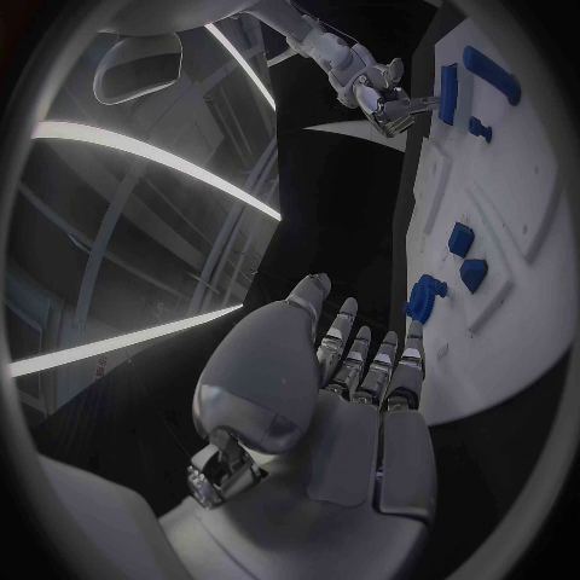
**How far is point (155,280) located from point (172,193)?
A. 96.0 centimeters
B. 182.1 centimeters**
A

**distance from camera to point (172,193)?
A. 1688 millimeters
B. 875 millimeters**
A

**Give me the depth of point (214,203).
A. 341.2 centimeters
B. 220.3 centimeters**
B

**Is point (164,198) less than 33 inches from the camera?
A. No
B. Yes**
A

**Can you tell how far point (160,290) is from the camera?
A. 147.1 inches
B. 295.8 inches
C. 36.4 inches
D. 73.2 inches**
D

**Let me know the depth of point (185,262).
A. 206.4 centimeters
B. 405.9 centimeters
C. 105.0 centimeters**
A

